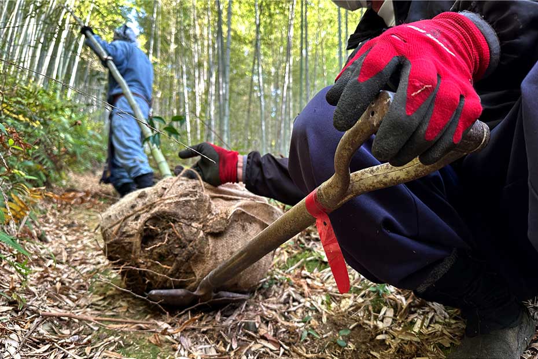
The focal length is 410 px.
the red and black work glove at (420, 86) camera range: 17 in.
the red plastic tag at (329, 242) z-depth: 23 in.
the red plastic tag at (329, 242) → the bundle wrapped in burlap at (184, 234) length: 16 in.
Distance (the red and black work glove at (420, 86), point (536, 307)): 21 in.
